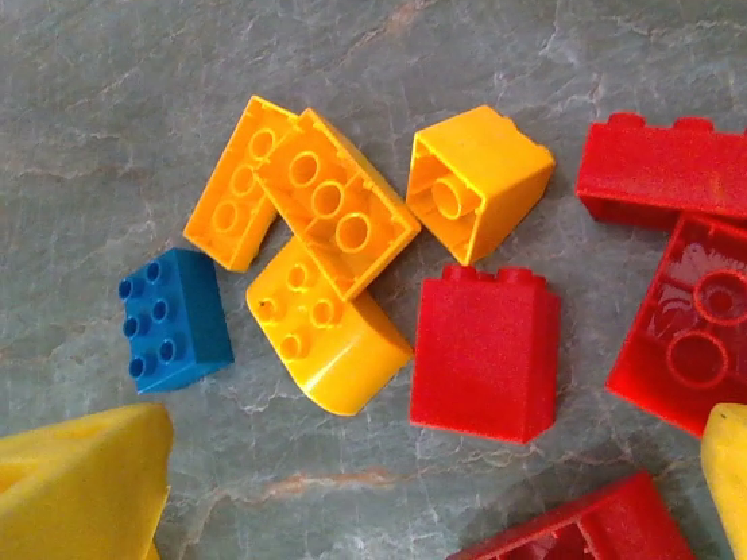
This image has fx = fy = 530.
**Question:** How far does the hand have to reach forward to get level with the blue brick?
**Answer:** roughly 9.1 cm

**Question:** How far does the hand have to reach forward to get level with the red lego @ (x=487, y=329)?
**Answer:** roughly 4.1 cm

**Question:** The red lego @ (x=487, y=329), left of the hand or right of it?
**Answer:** right

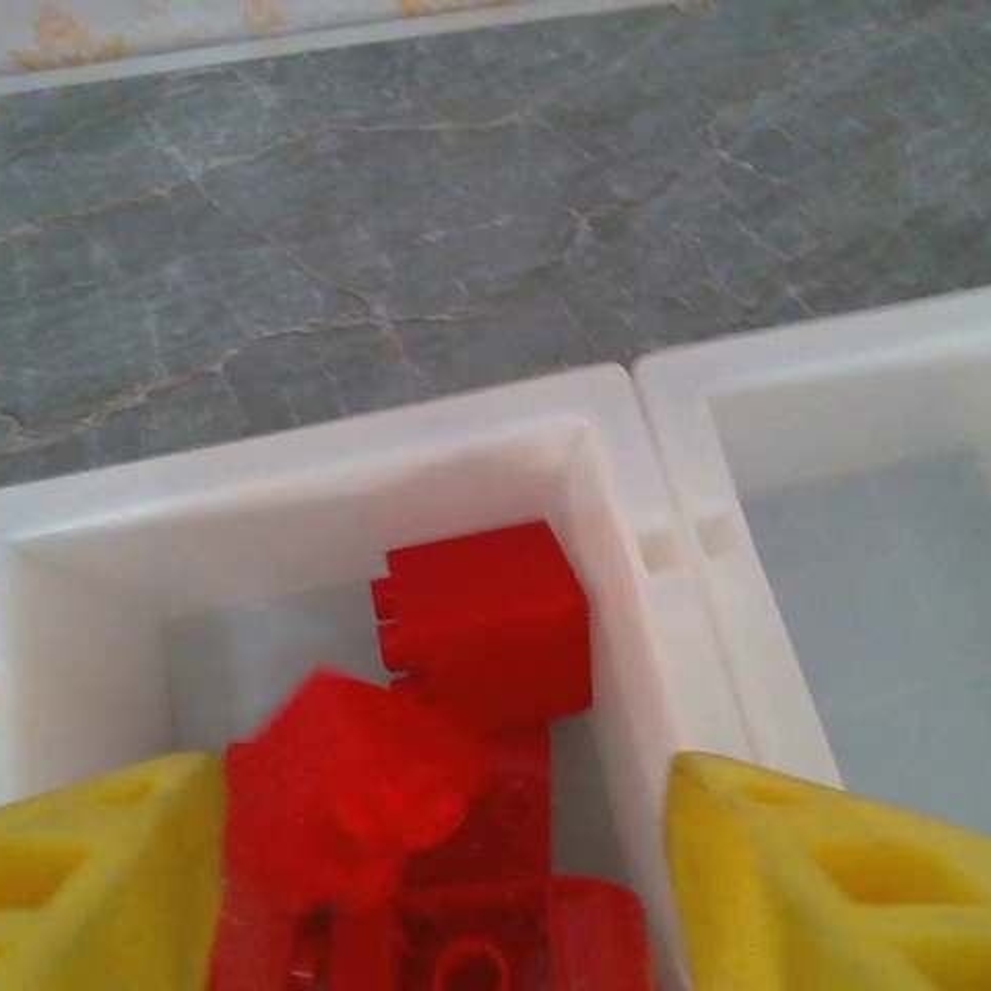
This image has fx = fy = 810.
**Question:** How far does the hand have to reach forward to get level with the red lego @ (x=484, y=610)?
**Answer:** roughly 6.9 cm

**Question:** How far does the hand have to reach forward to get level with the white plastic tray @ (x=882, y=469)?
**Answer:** roughly 13.0 cm

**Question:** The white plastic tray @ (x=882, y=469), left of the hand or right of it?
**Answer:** right

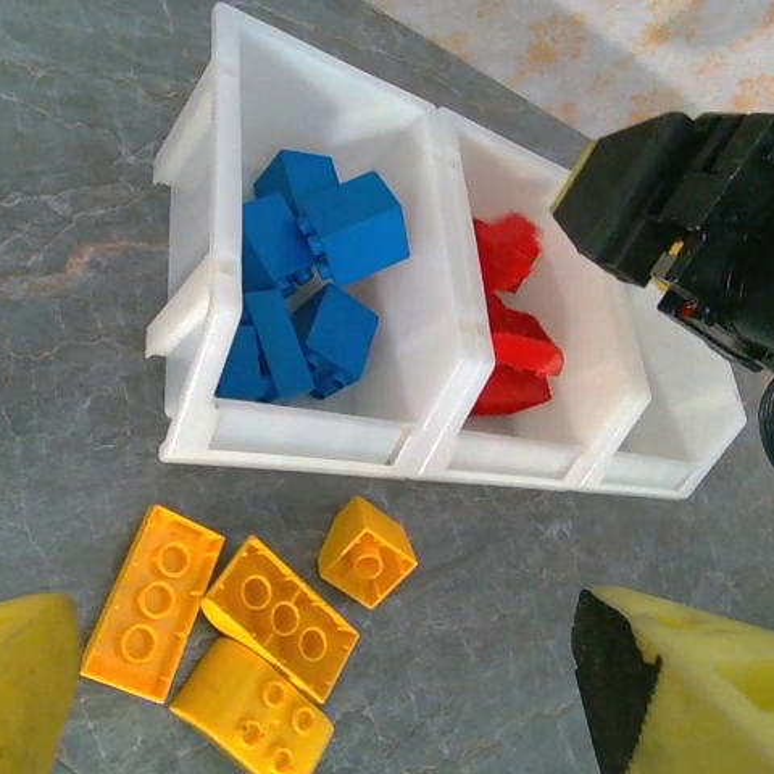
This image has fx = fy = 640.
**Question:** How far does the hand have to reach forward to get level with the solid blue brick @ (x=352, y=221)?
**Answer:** roughly 21.5 cm

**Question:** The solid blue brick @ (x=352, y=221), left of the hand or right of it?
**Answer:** right

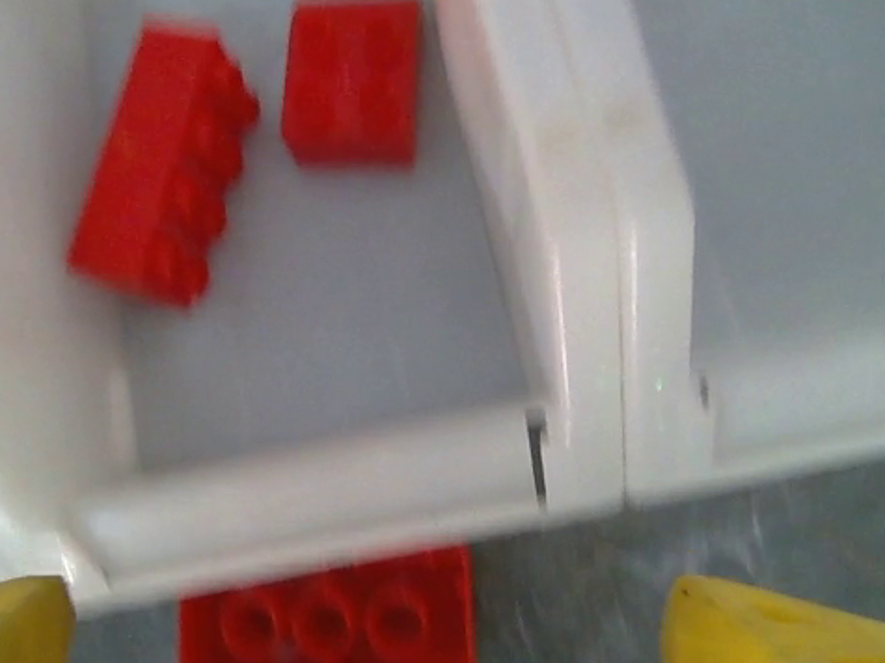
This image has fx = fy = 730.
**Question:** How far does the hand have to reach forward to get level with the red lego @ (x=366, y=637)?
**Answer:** roughly 4.1 cm

